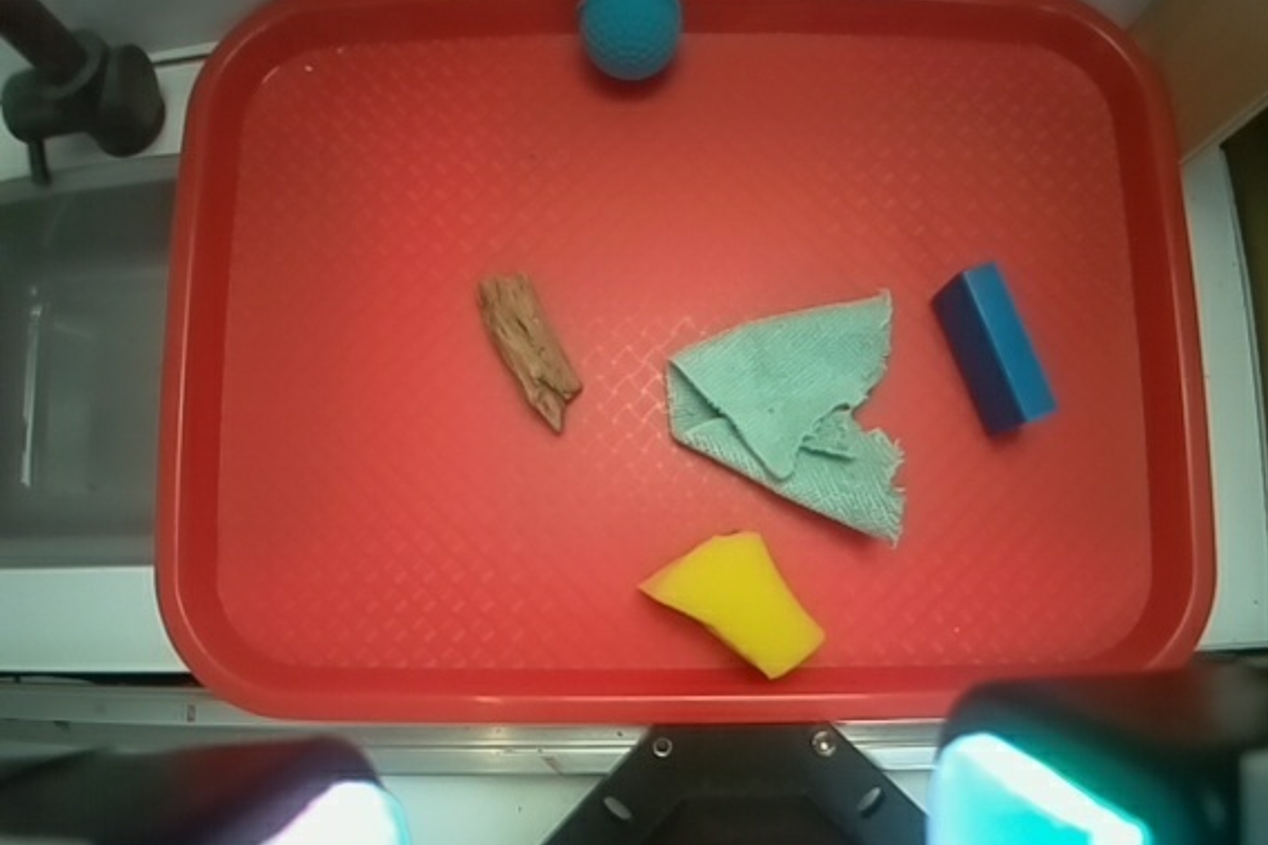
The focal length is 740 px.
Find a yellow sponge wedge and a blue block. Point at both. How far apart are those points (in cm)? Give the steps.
Yellow sponge wedge: pixel (739, 603), depth: about 26.7 cm
Blue block: pixel (995, 350), depth: about 27.1 cm
Difference across the image: about 13.5 cm
Depth difference = 27.1 - 26.7 = 0.4 cm
Total distance = sqrt(difference across the image^2 + depth difference^2) = sqrt(13.5^2 + 0.4^2) = 13.5 cm
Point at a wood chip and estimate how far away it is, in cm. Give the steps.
Pixel: (530, 354)
Edge pixels: (494, 276), (564, 420)
Size in pixels = sqrt((564 - 494)^2 + (420 - 276)^2) = 160 px
Actual size: about 6.3 cm
Depth = focal length * actual size / size in pixels = 740 * 6.3 / 160 = 29.1 cm
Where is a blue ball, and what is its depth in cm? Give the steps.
Pixel: (635, 27)
Edge pixels: (579, 34), (681, 34)
Size in pixels = 681 - 579 = 102 px
Actual size: about 4.0 cm
Depth = focal length * actual size / size in pixels = 740 * 4.0 / 102 = 29.0 cm
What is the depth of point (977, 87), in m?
0.300
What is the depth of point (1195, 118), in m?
0.285
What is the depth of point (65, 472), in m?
0.298
